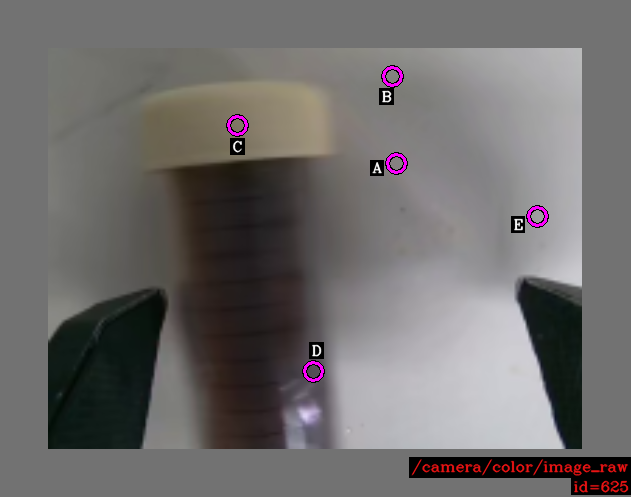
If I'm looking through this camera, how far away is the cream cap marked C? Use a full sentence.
The cream cap marked C sits 79 mm from the camera.

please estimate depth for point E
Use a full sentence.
Point E appears at a camera distance of 112 mm.

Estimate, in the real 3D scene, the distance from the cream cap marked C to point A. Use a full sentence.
The segment joining the cream cap marked C and point A has a length of 39 mm.

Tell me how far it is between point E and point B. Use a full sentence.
Going straight from point E to point B covers 44 mm.

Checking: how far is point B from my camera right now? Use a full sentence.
The camera is separated from point B by 103 mm.

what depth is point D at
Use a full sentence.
The camera is separated from point D by 92 mm.

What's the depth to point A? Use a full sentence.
From where the picture was taken, point A is about 106 mm away.

